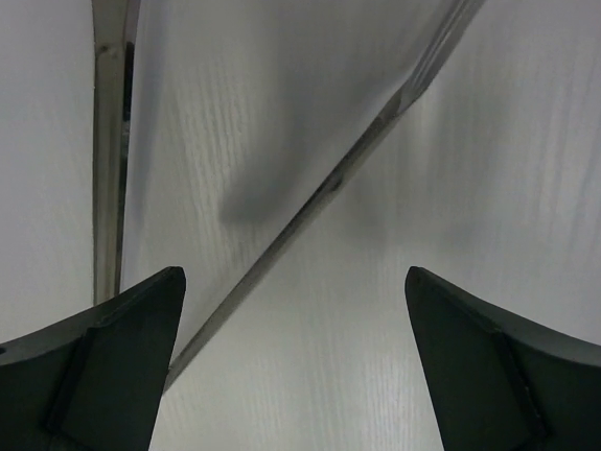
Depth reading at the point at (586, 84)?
About 5.3 in.
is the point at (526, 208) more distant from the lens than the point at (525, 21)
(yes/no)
Yes.
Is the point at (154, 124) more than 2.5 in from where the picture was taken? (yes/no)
Yes.
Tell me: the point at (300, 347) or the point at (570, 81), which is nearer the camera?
The point at (570, 81).
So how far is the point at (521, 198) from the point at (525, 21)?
About 2.4 in.
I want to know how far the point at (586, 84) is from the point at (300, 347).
About 6.0 in.
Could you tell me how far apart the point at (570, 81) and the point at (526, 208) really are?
About 1.8 in.
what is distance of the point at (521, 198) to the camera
About 6.0 in.
